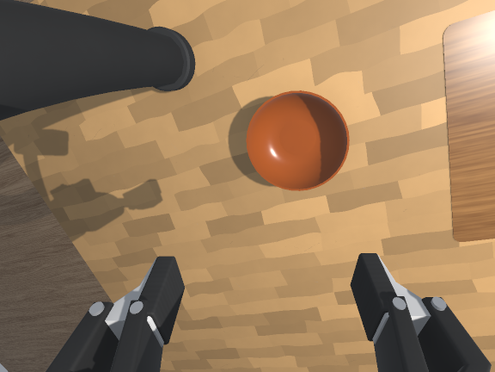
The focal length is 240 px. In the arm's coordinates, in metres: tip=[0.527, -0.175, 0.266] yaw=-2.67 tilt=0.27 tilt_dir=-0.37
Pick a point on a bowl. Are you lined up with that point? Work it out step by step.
Bowl: pixel (297, 140)
Going straight down, the gripper lands at: (298, 137)
Offset right in the picture ≈ -0.002 m
Offset up in the picture ≈ -0.006 m
Picture right, in the arm's axes = (cos(yaw), sin(yaw)) = (cos(-2.67), sin(-2.67)) = (-0.891, -0.454)
Picture up, in the arm's axes = (-sin(yaw), cos(yaw)) = (0.454, -0.891)
Move = offset right × picture right + offset up × picture up = -0.002 × (-0.891, -0.454) + (-0.006) × (0.454, -0.891) = (-0.001, 0.006) m
Goal = tip + move = (0.527, -0.175) + (-0.001, 0.006) = (0.526, -0.169) m
Length of the move = √((-0.001)² + 0.006²) = 0.006 m
Lined up (within 0.02 m)? 0.006 < 0.02, so yes
